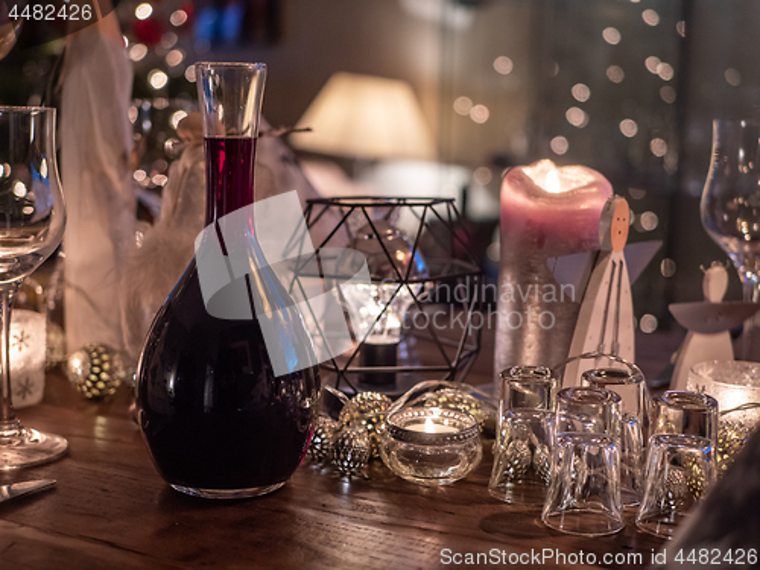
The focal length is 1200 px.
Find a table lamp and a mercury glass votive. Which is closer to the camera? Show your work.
Table lamp: at (365, 120), depth ≈ 308.9 cm
Mercury glass votive: at (430, 444), depth ≈ 76.2 cm
Comparison: 76.2 < 308.9
Answer: mercury glass votive
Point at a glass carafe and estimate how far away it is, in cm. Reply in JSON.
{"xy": [228, 329], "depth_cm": 72.3}
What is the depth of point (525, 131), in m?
2.985
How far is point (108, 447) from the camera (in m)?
0.833
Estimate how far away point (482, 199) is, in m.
3.144
